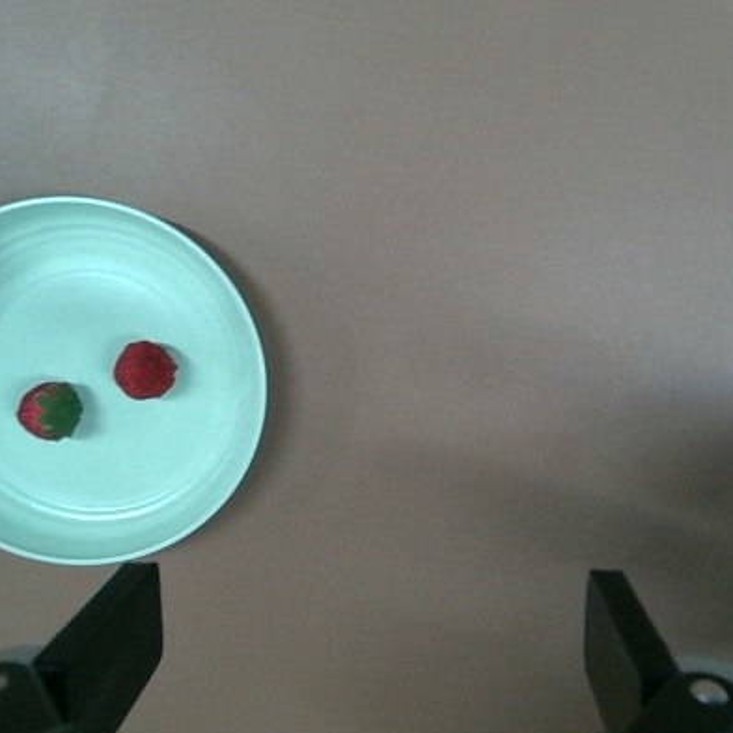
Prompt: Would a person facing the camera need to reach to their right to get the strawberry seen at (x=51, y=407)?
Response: Yes.

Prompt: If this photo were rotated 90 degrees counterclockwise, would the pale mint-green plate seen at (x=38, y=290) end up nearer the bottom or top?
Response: Bottom.

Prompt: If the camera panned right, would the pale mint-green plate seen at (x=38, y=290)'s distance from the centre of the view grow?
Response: Yes.

